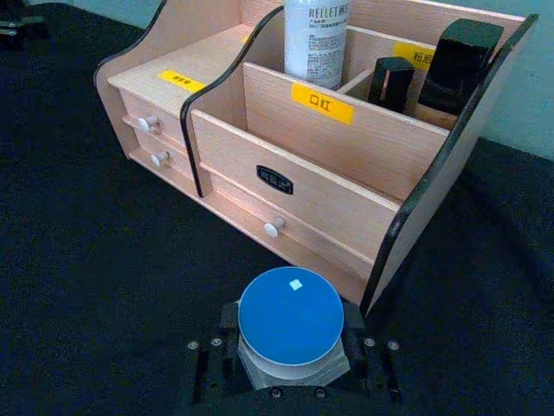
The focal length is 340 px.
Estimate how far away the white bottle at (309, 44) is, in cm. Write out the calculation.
Real size: about 4.3 cm
Edge pixels: (284, 44), (344, 44)
Size in pixels = 344 - 284 = 60 px
Distance from the camera = focal length * real size / size in pixels = 340 * 4.3 / 60 = 24.4 cm
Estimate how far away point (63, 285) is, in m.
0.250
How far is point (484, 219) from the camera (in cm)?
28.3
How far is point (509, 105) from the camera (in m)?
0.342
